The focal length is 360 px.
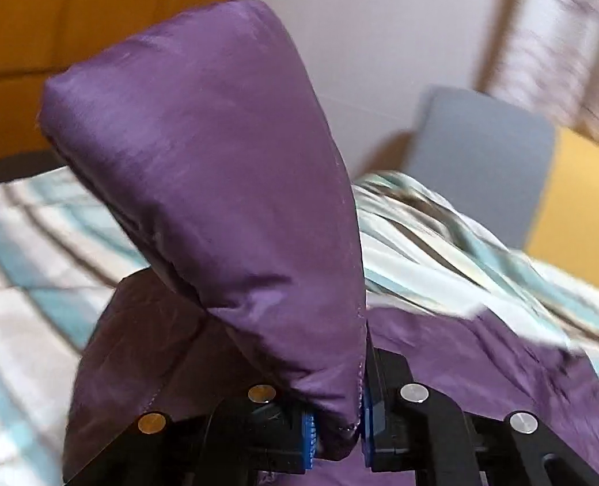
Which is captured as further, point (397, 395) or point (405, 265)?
point (405, 265)

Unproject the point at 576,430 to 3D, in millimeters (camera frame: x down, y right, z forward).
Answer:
(206, 288, 255)

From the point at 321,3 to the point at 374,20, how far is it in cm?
23.1

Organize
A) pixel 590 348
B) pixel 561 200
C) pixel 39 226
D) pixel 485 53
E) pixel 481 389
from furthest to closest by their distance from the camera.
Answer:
pixel 485 53 > pixel 561 200 > pixel 590 348 > pixel 39 226 > pixel 481 389

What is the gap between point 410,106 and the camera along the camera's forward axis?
114.7 cm

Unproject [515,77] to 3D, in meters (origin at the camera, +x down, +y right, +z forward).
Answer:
(-0.522, 0.663, 0.878)

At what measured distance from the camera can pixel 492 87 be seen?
3.040 feet

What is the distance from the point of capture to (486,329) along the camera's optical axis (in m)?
0.37

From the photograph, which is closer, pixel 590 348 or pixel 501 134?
pixel 590 348

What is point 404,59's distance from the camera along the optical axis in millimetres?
1096

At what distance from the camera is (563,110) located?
2.754 ft

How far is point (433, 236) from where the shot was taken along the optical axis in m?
0.73

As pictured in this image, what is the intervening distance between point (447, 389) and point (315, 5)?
4.529ft

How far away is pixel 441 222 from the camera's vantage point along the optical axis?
2.703 feet

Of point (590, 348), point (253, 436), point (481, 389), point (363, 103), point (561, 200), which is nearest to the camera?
point (253, 436)

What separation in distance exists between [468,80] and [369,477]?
1194mm

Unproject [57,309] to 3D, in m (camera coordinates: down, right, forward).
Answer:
(0.068, -0.251, 0.302)

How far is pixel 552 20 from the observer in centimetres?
73.5

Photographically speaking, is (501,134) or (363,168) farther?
(363,168)

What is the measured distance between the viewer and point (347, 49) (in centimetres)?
118.0

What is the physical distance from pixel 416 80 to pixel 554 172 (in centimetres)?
58.5

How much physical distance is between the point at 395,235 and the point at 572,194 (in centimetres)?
55.3

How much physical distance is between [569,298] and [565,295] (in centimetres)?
1.4
